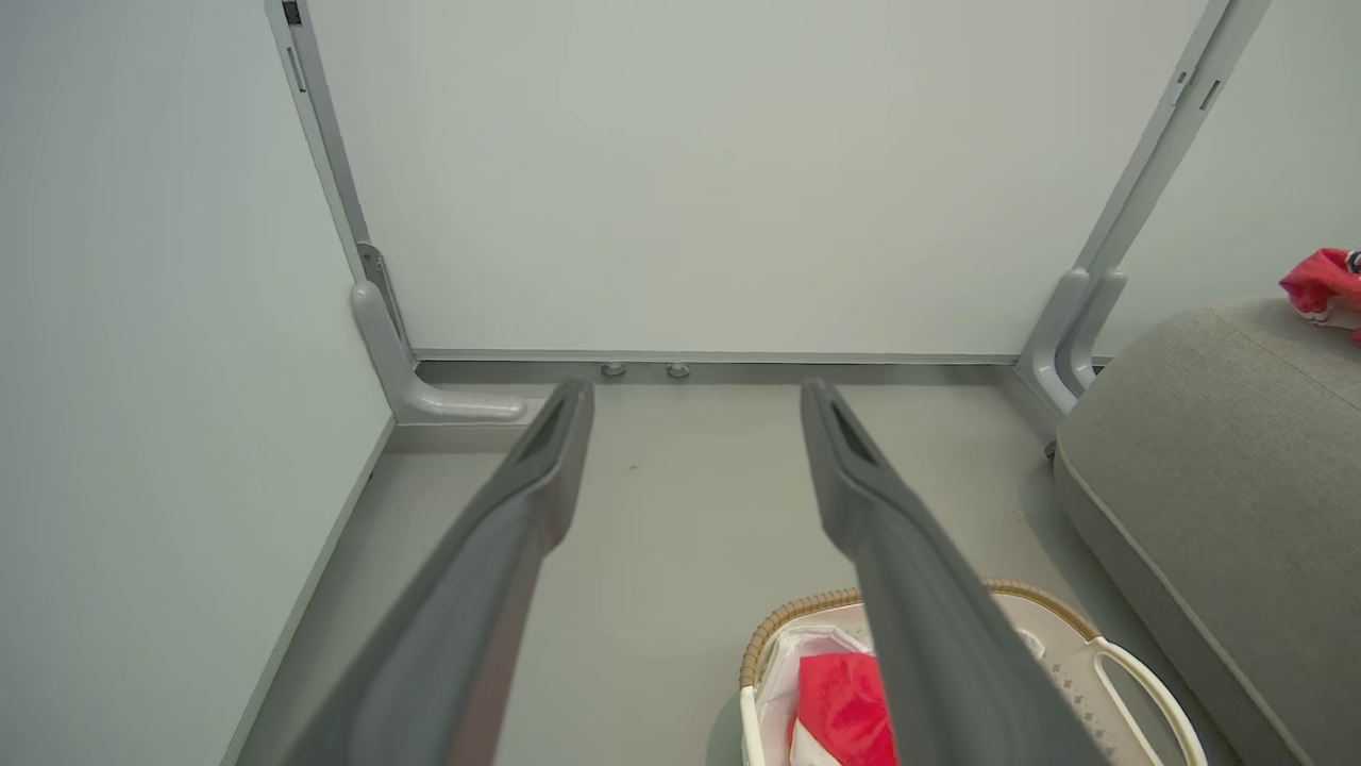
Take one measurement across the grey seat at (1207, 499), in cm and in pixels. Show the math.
True size ≈ 35.3 cm
Endpoints: (1207, 307), (1207, 710)
Size in the image = 710 − 307 = 403 px
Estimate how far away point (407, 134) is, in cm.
50.4
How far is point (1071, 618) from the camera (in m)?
0.378
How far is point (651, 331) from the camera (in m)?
0.684
